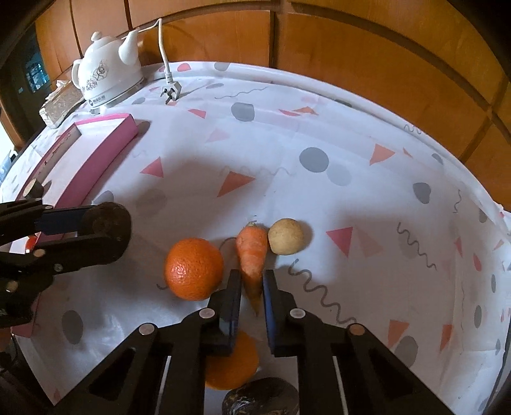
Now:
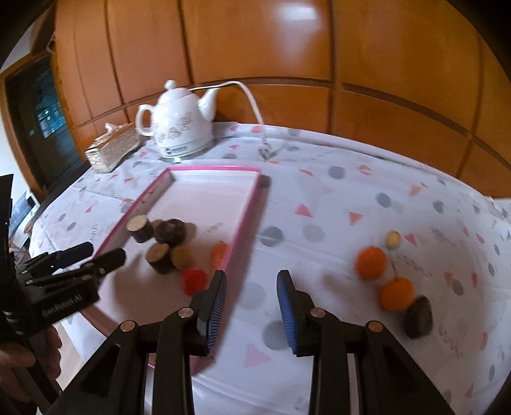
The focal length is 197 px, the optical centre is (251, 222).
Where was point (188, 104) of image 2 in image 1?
[105, 53]
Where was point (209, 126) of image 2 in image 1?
[131, 71]
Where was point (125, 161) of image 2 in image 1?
[70, 115]
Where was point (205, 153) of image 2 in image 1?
[125, 99]
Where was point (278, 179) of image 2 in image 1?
[154, 125]
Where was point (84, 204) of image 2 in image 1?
[29, 164]
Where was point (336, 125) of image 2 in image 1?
[282, 57]
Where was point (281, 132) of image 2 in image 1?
[208, 69]
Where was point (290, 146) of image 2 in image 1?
[214, 83]
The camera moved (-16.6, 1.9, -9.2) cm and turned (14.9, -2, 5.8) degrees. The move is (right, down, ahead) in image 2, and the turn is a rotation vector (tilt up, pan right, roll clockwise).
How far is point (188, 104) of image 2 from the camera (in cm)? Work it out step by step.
Match in image 1: (105, 53)
Lens distortion: too large to triangulate
Depth ~ 36.4 cm
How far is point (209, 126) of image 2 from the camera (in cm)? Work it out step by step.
Match in image 1: (131, 71)
Lens distortion: too large to triangulate
Depth ~ 42.8 cm
